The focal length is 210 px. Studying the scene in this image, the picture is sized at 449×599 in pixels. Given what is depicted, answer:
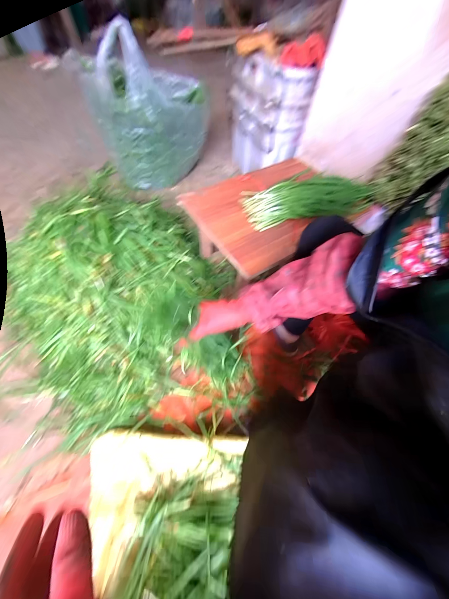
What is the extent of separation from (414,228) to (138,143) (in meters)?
1.09

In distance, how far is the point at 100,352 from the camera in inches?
24.70

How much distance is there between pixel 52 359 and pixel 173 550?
1.912 ft

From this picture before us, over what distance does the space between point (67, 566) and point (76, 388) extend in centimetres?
58.8

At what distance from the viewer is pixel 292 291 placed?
35.8cm

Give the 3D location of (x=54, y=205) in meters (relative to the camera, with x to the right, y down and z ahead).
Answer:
(-0.502, -0.277, 0.612)

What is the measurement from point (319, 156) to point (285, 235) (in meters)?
0.54

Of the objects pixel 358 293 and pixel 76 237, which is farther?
pixel 76 237

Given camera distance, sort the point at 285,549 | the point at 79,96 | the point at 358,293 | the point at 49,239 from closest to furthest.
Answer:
the point at 285,549
the point at 358,293
the point at 49,239
the point at 79,96

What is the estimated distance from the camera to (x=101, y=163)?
1.11 meters

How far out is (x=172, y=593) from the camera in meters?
0.39

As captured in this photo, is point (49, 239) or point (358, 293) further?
point (49, 239)

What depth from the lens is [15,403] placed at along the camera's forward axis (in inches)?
23.61

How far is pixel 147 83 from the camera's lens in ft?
2.55

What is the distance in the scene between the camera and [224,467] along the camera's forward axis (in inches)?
21.04

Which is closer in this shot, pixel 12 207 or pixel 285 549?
pixel 285 549

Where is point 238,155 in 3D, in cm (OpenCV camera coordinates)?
(7.5, -75.2, 108.4)

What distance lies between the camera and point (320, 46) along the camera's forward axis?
754 mm

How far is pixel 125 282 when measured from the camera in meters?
0.64

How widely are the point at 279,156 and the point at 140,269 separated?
2.871 ft

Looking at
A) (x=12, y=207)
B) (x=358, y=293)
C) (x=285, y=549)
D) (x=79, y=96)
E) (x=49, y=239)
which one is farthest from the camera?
(x=12, y=207)

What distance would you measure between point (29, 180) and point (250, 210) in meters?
1.36

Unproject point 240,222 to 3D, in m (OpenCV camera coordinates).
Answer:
(0.049, -0.236, 0.637)
